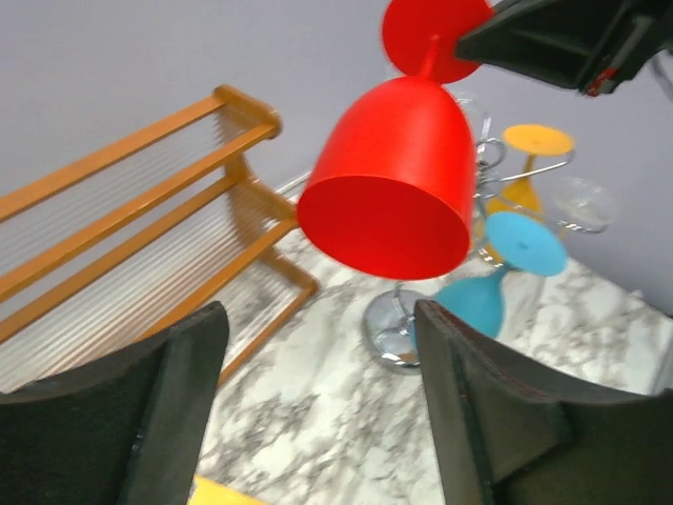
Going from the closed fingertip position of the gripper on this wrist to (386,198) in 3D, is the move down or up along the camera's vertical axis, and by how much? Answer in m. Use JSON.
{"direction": "up", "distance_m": 0.043}

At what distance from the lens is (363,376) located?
24.38 inches

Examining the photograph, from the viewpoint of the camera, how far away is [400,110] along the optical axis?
0.187 meters

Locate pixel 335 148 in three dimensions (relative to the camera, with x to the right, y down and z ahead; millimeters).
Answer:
(-2, -49, 186)

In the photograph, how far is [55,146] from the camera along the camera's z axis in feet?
1.590

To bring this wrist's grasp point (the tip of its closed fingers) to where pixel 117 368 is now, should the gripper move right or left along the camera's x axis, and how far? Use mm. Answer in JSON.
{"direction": "left", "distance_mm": 39}

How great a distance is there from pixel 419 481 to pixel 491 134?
2.183ft

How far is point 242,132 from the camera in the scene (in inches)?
21.04

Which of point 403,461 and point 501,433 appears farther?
point 403,461

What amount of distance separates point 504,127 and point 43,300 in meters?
0.816

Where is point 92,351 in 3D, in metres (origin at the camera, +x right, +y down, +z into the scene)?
(-0.346, 0.131, 0.569)

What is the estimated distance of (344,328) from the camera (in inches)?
26.27

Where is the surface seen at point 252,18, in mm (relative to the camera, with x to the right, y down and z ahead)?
(-126, -345, 588)

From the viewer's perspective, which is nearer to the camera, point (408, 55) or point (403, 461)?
point (408, 55)

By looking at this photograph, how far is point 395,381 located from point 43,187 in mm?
503

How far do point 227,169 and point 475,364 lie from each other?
587 mm

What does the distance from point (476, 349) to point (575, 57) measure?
0.791ft

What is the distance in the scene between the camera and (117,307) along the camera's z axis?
0.607 m

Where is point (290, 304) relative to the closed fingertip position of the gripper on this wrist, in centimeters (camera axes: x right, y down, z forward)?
(-7.1, 5.5, 50.6)

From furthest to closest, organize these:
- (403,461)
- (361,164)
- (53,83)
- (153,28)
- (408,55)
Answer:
(403,461)
(153,28)
(53,83)
(408,55)
(361,164)

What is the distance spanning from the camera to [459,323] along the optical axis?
116 mm

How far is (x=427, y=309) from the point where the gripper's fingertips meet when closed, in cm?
3.9

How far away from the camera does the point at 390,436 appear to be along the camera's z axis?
22.38 inches

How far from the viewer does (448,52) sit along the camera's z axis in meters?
0.273

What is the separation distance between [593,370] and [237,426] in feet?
1.856

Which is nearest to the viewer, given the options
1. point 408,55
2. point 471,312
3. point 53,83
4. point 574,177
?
point 408,55

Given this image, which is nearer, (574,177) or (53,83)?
(53,83)
